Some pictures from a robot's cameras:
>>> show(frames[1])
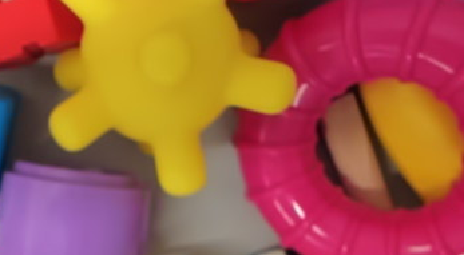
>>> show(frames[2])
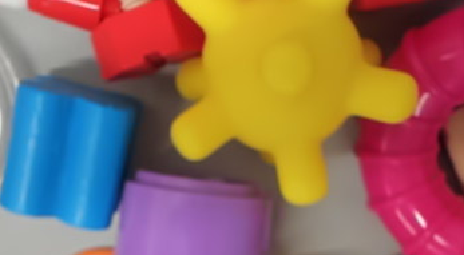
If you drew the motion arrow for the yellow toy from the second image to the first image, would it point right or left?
left
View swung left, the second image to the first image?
no
